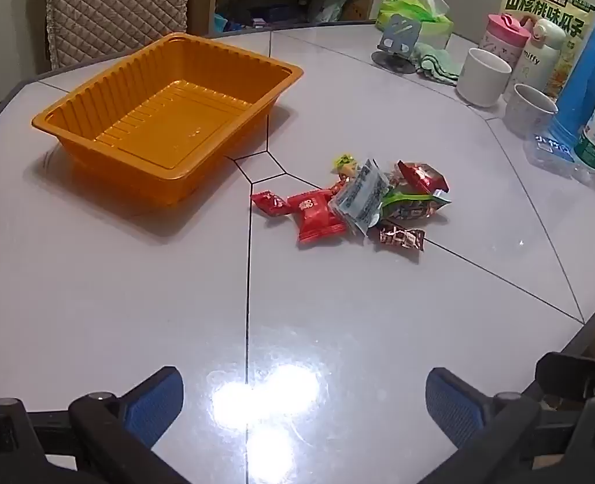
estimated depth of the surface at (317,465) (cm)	29.2
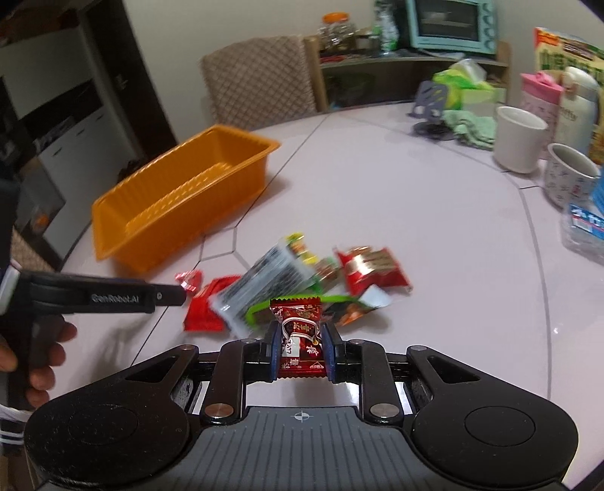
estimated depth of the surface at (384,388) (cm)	6.5
